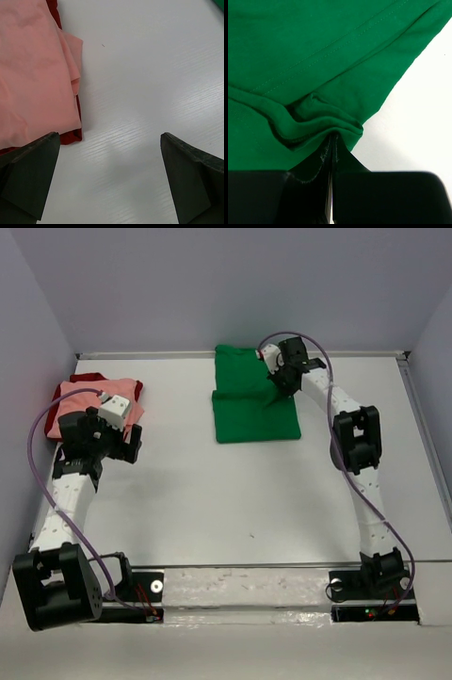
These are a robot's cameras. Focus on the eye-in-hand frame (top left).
side offset the pink t-shirt at (11, 80):
14.4 cm left.
axial distance tip to the pink t-shirt at (11, 80):
12.4 cm.
